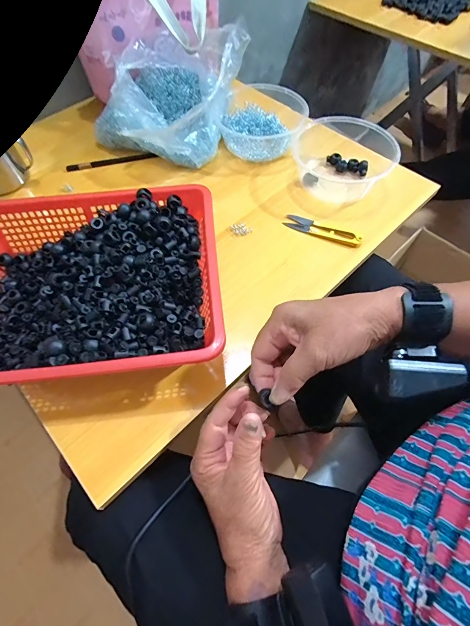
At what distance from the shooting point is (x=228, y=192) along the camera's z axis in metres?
0.494

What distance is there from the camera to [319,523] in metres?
0.317

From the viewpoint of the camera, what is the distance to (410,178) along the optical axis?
0.498 metres

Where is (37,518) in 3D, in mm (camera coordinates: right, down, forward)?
(-451, 470, 744)

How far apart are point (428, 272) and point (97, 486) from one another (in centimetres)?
85.3

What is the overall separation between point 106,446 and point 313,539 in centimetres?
21.1

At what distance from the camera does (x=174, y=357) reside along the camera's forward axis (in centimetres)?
28.0

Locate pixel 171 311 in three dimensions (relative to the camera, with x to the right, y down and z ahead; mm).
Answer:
(-64, -1, 329)

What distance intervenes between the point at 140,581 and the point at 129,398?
15.7 centimetres

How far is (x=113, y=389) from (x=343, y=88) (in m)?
1.243

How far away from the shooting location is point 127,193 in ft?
1.254

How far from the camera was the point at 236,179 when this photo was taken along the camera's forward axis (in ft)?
1.677

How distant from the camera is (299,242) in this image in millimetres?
440

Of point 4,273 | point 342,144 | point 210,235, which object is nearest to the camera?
point 210,235

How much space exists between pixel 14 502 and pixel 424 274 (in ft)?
3.716

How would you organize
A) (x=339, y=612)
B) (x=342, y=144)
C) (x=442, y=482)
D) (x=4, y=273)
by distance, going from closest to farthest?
(x=339, y=612)
(x=442, y=482)
(x=4, y=273)
(x=342, y=144)

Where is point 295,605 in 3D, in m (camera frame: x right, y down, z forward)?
(0.040, 0.194, 0.215)

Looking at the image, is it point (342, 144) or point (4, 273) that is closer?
point (4, 273)

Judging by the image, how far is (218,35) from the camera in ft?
1.501

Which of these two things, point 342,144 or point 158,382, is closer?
point 158,382

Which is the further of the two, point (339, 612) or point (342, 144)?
point (342, 144)

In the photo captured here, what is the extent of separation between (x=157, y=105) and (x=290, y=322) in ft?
1.562

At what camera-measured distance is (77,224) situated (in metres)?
0.403
